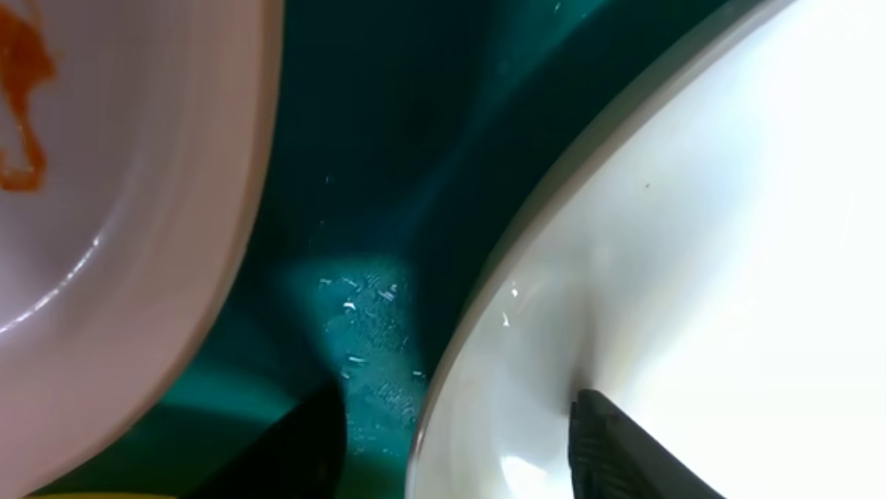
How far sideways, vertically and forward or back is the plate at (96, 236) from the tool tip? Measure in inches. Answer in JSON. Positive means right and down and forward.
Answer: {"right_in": -1.9, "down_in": -1.6, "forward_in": -0.4}
